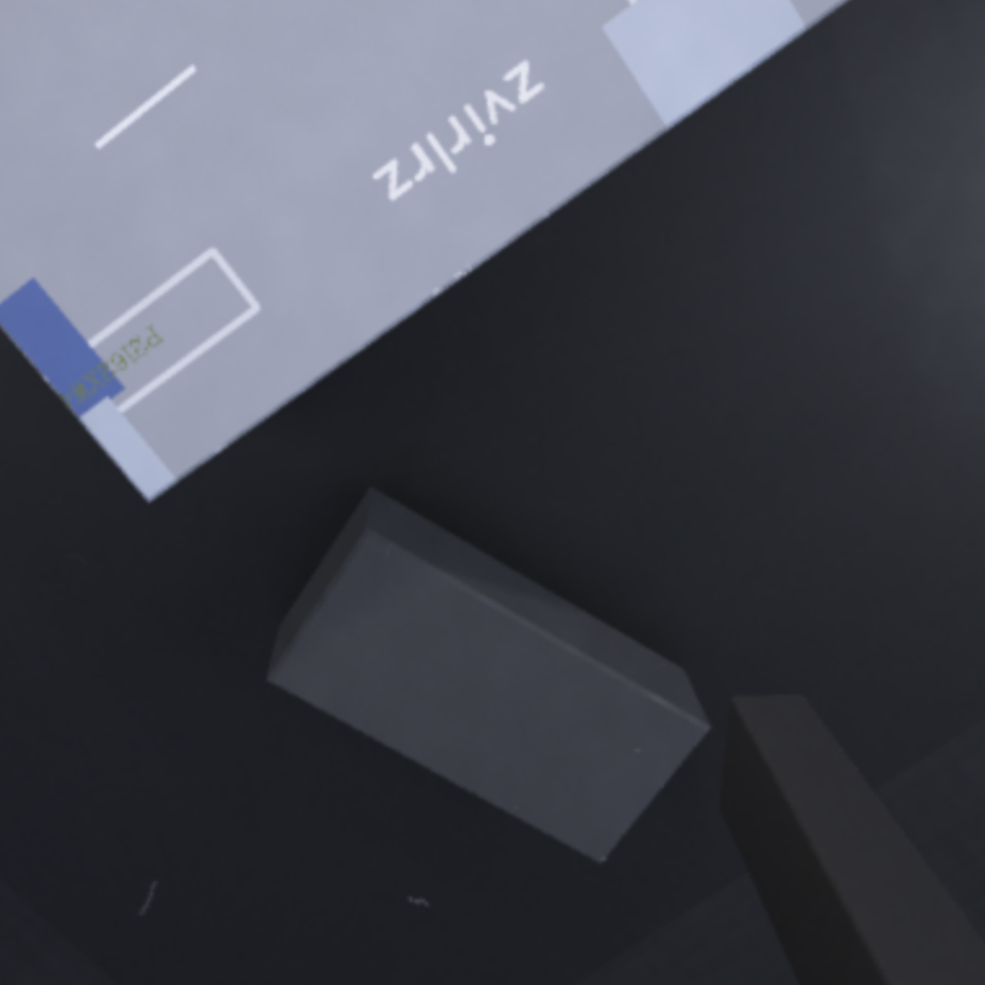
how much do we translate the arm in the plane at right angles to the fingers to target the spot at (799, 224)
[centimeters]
10.1 cm to the right; 3.8 cm up
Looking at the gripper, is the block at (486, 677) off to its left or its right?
right
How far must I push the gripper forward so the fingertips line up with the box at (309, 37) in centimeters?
7.9 cm
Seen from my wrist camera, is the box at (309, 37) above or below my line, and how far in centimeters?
7.6 cm up
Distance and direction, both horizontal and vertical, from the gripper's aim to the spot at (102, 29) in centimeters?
3.6 cm to the left; 7.7 cm up
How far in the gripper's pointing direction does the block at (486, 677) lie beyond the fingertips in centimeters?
10.4 cm
